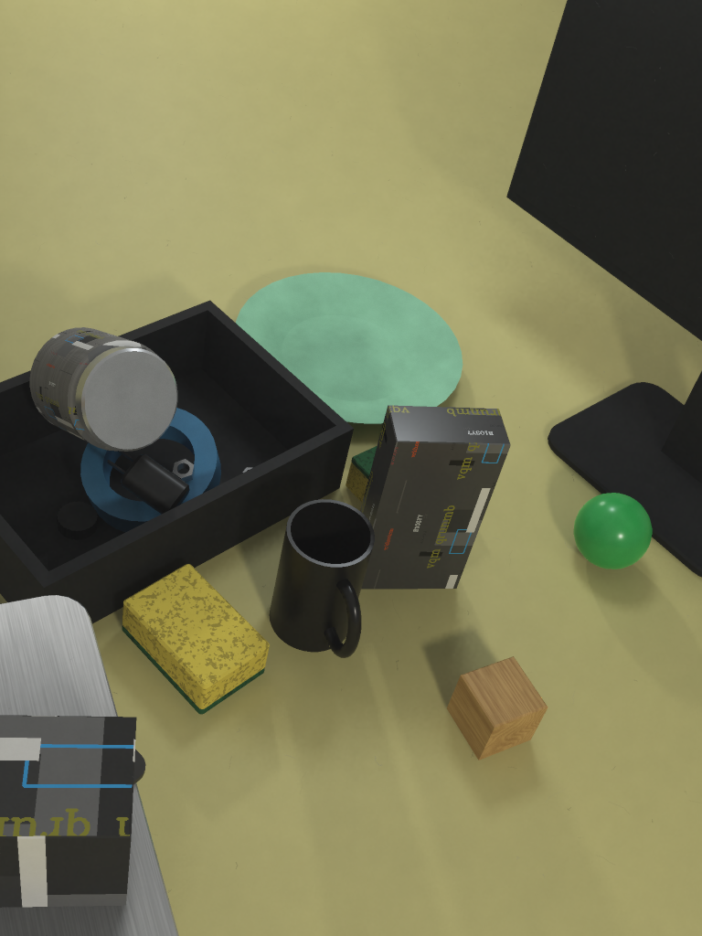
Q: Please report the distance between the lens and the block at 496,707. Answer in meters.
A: Approximately 0.844 m.
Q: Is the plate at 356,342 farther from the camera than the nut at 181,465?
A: yes
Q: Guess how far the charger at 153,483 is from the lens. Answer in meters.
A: 0.909 m from the camera.
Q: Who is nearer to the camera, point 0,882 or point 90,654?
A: Point 0,882 is nearer.
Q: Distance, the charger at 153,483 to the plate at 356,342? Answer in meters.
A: Straight line: 0.343 m.
